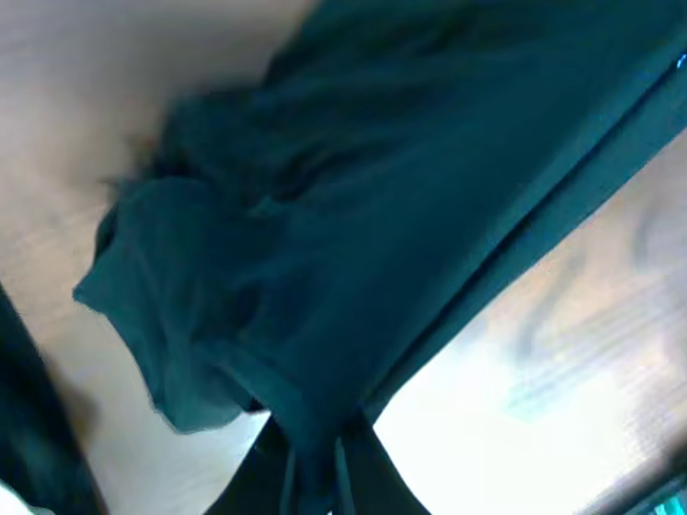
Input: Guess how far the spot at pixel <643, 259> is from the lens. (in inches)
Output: Depth: 17.5 in.
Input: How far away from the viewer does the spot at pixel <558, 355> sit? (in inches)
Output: The spot at pixel <558, 355> sits about 16.8 in away.
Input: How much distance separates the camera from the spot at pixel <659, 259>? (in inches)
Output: It's about 17.6 in away.
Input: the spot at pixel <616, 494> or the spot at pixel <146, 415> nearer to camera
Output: The spot at pixel <146, 415> is the nearer one.
